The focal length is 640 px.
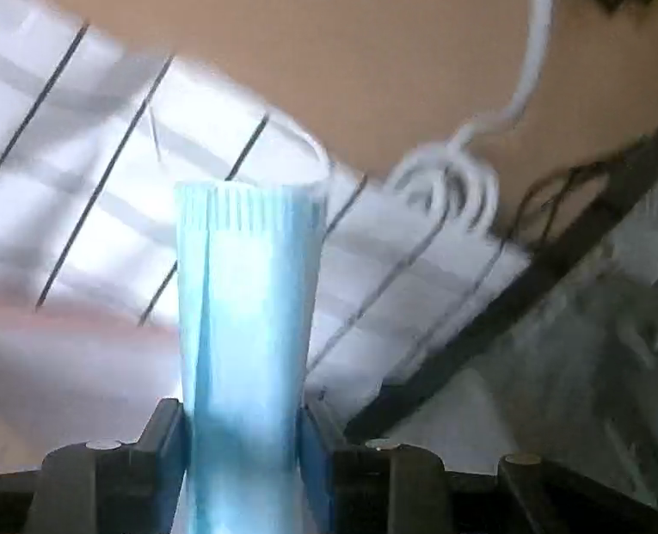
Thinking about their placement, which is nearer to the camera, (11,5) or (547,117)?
(11,5)

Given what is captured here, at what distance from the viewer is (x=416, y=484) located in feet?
0.30

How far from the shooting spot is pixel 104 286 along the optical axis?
0.28 metres

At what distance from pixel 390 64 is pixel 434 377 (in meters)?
0.16

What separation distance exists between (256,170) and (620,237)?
0.17 metres

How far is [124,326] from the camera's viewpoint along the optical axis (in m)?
0.27

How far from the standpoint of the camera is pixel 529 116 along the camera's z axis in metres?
0.33

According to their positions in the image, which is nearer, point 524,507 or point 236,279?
point 524,507

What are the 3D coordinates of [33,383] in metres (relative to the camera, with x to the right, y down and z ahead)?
(-0.125, 0.050, 0.253)

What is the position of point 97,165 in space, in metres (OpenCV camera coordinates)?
(-0.096, -0.043, 0.258)

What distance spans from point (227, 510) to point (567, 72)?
0.29 meters

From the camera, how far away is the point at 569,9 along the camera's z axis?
0.990ft

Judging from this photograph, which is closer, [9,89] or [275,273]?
[275,273]

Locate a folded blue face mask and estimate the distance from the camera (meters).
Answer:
[243, 314], 0.129 meters

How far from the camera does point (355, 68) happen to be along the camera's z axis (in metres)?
0.28

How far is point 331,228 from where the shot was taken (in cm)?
27.7

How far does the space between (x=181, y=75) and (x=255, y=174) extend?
0.164ft

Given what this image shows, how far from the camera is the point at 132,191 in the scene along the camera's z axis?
0.26 meters
